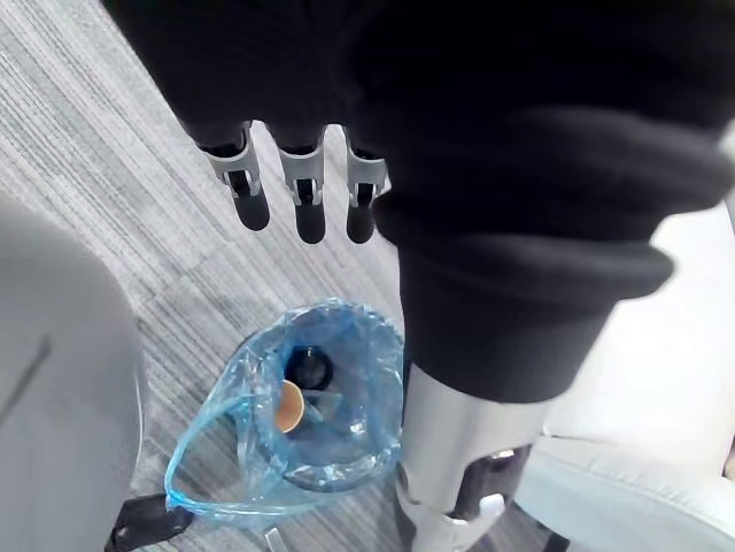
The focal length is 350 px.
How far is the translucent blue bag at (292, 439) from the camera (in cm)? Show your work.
Actual size: about 20.0 cm
Endpoints: (248, 338), (321, 502)
Size in the image = sqrt((321 - 248)^2 + (502 - 338)^2) = 180 px
Distance = focal length * actual size / size in the image = 350 * 20.0 / 180 = 38.9 cm
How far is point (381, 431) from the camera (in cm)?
45.8
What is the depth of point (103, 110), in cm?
51.2
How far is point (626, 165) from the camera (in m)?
0.052
